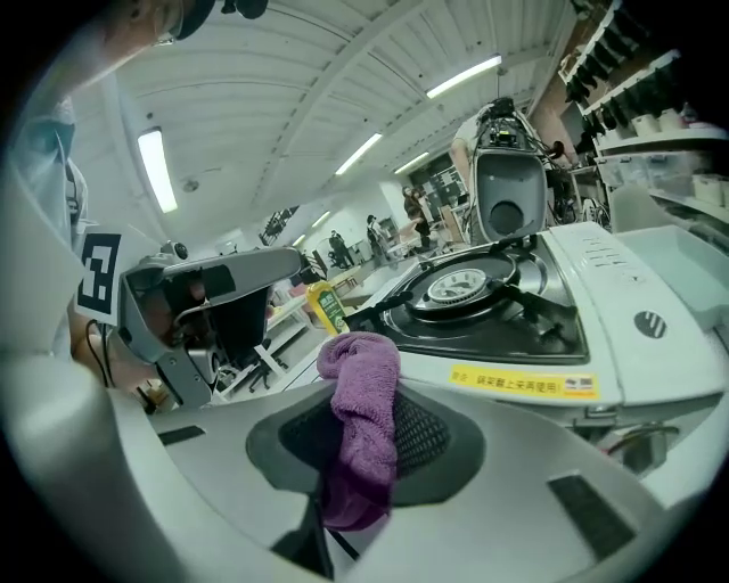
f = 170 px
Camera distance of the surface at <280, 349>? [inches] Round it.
Around 121in

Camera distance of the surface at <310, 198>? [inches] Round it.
Around 171in

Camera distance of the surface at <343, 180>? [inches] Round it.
Around 172in

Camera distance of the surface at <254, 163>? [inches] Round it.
Around 81in

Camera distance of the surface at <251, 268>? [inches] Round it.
Around 4in

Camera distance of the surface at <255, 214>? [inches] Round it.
Around 131in

